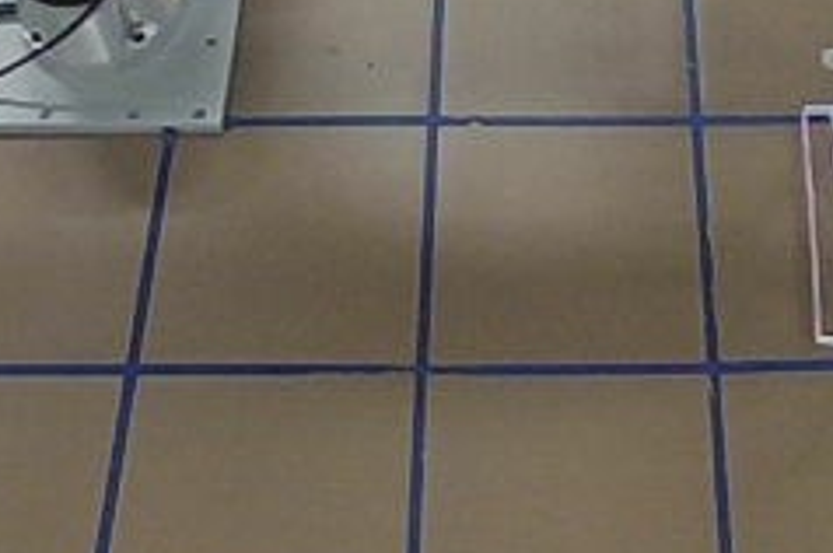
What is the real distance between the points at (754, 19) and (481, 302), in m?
0.389
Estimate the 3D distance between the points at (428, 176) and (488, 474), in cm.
27.7
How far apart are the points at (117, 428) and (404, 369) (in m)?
0.233
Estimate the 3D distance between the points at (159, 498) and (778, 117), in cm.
62.2
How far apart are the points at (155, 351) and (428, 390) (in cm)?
23.2
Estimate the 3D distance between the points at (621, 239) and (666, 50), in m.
0.206
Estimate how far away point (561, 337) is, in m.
1.078
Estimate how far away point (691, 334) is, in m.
1.076
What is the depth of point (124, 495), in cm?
101.3
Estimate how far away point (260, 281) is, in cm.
110.5
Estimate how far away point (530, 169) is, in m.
1.155
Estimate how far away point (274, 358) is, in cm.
106.7
